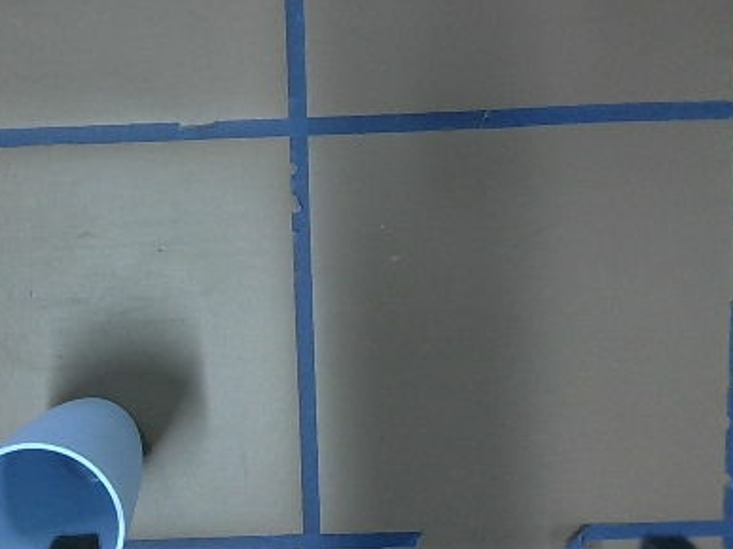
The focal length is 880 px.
The camera sees the surface at (247, 336) at a depth of 490 mm.
The surface at (317, 53) lies at a distance from the surface at (362, 483) of about 244 mm.
From where the picture was taken, the surface at (317, 53) is about 463 mm away.
